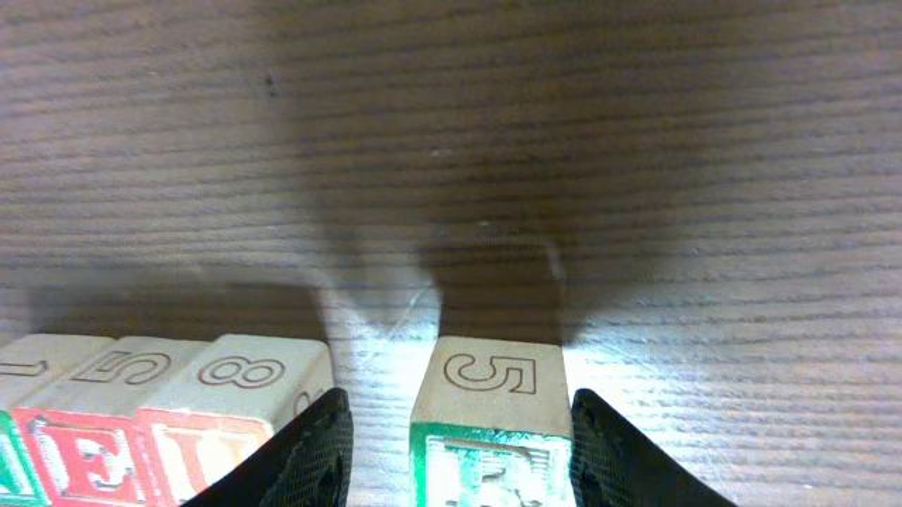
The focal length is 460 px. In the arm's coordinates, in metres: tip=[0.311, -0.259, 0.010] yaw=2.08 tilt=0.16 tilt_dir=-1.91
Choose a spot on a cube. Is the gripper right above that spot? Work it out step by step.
Cube: at (489, 420)
Going straight down, the gripper lands at: (449, 415)
Gap right in the image ≈ 0.007 m
Gap up in the image ≈ 0.007 m
Image right, in the arm's axes = (cos(yaw), sin(yaw)) = (cos(2.08), sin(2.08)) = (-0.487, 0.873)
Image up, in the arm's axes = (-sin(yaw), cos(yaw)) = (-0.873, -0.487)
Move = gap right × image right + gap up × image up = 0.007 × (-0.487, 0.873) + 0.007 × (-0.873, -0.487) = (-0.010, 0.003) m
Goal = tip + move = (0.311, -0.259) + (-0.010, 0.003) = (0.301, -0.256) m
Length of the move = √((-0.010)² + 0.003²) = 0.010 m
Lined up (within 0.02 m)? 0.010 < 0.02, so yes
